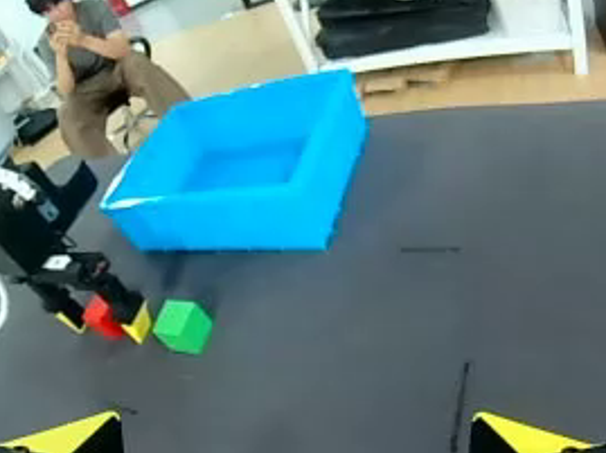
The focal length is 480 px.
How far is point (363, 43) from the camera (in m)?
1.794
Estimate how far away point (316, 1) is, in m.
1.987
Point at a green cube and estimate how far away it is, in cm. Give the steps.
Position in the image: (185, 327)
Edge pixels: (158, 316), (208, 337)
Apparent span = √((208 - 158)² + (337 - 316)²) = 54 px
Actual span ≈ 4.3 cm
Depth = focal length · actual span / apparent span = 480 · 4.3 / 54 = 38.2 cm
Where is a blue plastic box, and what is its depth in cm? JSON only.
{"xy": [244, 170], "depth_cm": 50.4}
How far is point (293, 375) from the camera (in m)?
0.320
